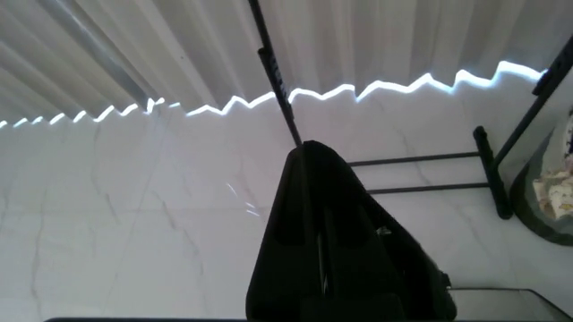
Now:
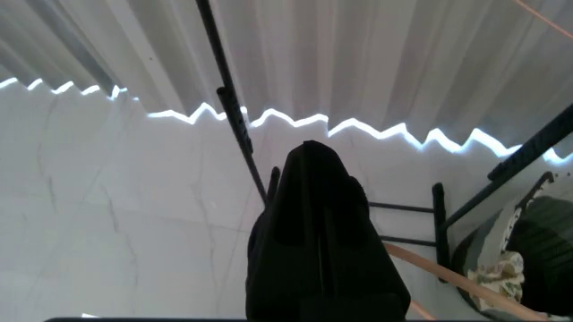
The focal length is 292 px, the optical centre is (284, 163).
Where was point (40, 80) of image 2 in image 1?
[84, 112]
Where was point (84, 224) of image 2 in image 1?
[145, 227]
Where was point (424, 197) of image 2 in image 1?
[466, 142]
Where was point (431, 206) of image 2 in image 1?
[475, 149]
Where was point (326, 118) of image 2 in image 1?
[352, 86]
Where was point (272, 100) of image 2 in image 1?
[297, 80]
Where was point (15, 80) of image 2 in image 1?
[63, 115]
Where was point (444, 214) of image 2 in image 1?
[491, 154]
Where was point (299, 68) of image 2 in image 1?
[318, 41]
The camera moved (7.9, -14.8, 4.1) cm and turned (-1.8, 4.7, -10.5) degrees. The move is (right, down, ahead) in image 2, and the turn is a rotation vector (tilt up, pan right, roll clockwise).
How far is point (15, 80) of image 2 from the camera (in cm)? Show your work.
In image 1: (63, 115)
Lens distortion: small
Without the rotation = (63, 115) rotated by (1.8, -4.7, 10.5) degrees = (36, 57)
Disparity in y = 57 − 80 = -23 px
Pixels from centre = 57 − 163 = -106 px
Depth = (focal length × move down − pixels from centre × move ahead) ÷ disparity = (292 × (-14.8) − (-106) × 4.1) ÷ (-23) = (-4321.6 − (-434.6)) ÷ (-23) = -3887 ÷ (-23) = 169.0 cm
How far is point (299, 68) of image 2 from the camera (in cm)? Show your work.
In image 1: (318, 41)
Lens distortion: small
Without the rotation = (318, 41) rotated by (1.8, -4.7, 10.5) degrees = (317, 37)
Disparity in y = 37 − 68 = -31 px
Pixels from centre = 37 − 163 = -126 px
Depth = (focal length × move down − pixels from centre × move ahead) ÷ disparity = (292 × (-14.8) − (-126) × 4.1) ÷ (-31) = (-4321.6 − (-516.6)) ÷ (-31) = -3805 ÷ (-31) = 122.7 cm
